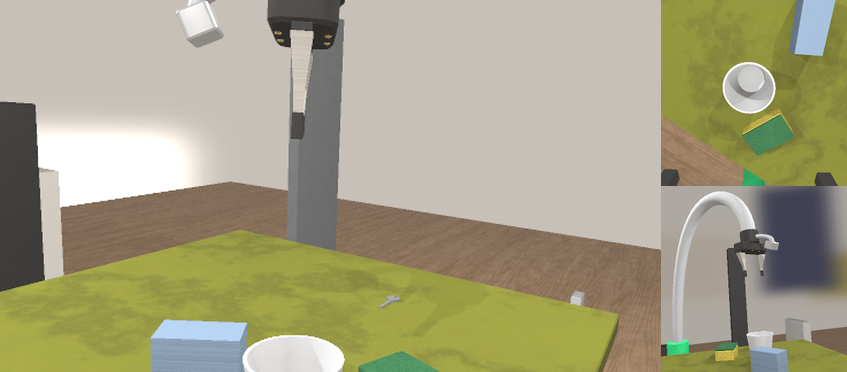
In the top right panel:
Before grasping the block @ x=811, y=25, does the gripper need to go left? no
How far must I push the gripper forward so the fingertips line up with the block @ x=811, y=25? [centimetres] To be level with the block @ x=811, y=25, the gripper must still advance 20.1 centimetres.
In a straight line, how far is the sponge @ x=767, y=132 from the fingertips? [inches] The sponge @ x=767, y=132 lies roughly 9.7 inches from the fingertips.
